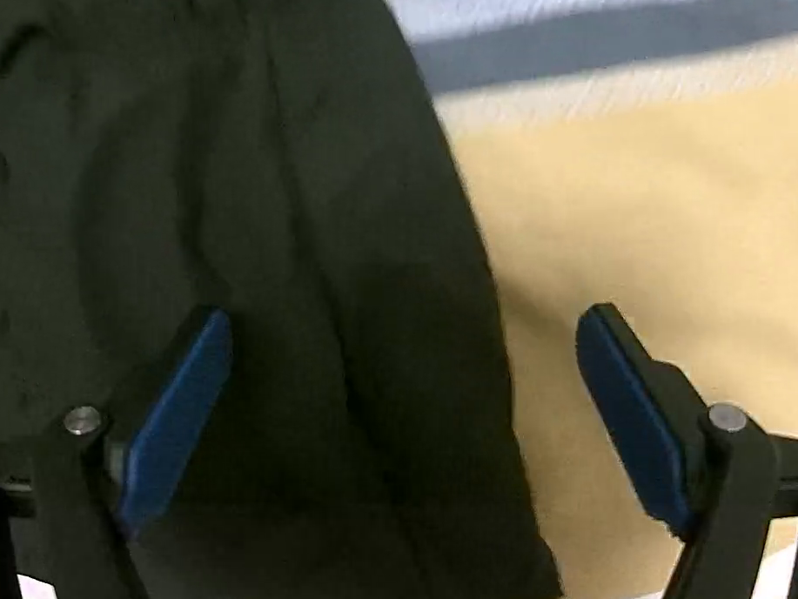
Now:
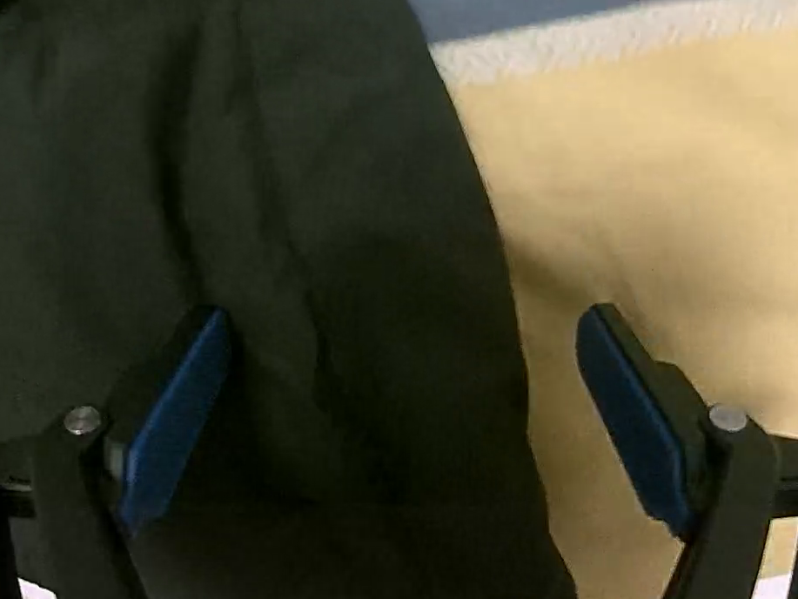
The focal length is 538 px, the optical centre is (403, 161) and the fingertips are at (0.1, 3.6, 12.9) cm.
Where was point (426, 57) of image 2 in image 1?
[428, 107]
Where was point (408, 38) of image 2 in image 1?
[412, 90]
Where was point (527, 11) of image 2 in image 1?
[516, 70]
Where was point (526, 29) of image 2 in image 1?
[515, 85]
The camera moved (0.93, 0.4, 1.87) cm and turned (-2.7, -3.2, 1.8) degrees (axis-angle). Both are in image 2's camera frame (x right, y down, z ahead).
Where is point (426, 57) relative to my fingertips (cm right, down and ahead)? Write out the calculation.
In image 1: (428, 107)
Lens distortion: small
Without the rotation = (428, 107) rotated by (2.7, 3.2, -1.8) degrees = (456, 80)
Shift in x = 456 - 426 = 30 px
Pixels from centre = 456 - 403 = 53 px
Depth = (focal length * move right - pixels from centre * move ahead) / shift = (538 * 0.93 - 53 * 1.87) / 30 = (500.34 - 99.11) / 30 = 401.23 / 30 = 13.4 cm
Right of the camera = (x - centre x) * depth / focal length = (426 - 403) * 13.4 / 538 = 0.6 cm
Down from the camera = (y - centre y) * depth / focal length = (57 - 161) * 13.4 / 538 = -2.6 cm
From the fingertips = (right, down, depth) - fingertips = (0.6, -2.6, 13.4) - (0.1, 3.6, 12.9) = (0.5, -6.2, 0.5) cm
If I closed now, would that point be between the fingertips? no
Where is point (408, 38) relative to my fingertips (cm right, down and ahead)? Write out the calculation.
In image 1: (412, 90)
Lens distortion: small
Without the rotation = (412, 90) rotated by (2.7, 3.2, -1.8) degrees = (440, 63)
Shift in x = 440 - 408 = 32 px
Pixels from centre = 440 - 403 = 37 px
Depth = (focal length * move right - pixels from centre * move ahead) / shift = (538 * 0.93 - 37 * 1.87) / 32 = (500.34 - 69.19) / 32 = 431.15 / 32 = 13.5 cm
Right of the camera = (x - centre x) * depth / focal length = (408 - 403) * 13.5 / 538 = 0.1 cm
Down from the camera = (y - centre y) * depth / focal length = (38 - 161) * 13.5 / 538 = -3.1 cm
From the fingertips = (right, down, depth) - fingertips = (0.1, -3.1, 13.5) - (0.1, 3.6, 12.9) = (0.0, -6.7, 0.6) cm
If I closed now, would that point be between the fingertips? no
